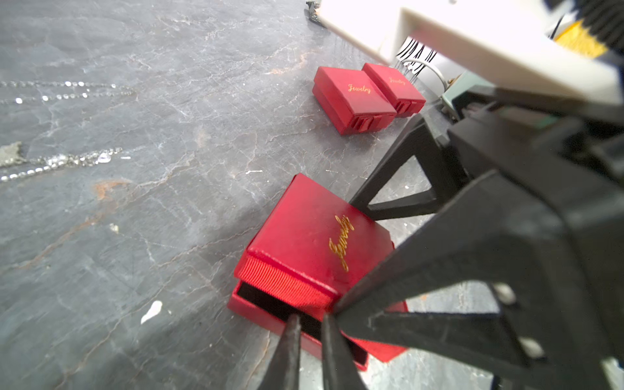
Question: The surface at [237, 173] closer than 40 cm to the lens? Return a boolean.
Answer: true

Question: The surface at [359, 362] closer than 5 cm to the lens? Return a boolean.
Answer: false

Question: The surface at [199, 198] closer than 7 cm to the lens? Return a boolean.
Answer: false

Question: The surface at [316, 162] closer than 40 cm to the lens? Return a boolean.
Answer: true

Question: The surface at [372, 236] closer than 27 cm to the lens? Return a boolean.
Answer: true

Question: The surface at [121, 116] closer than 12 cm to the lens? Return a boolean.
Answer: false

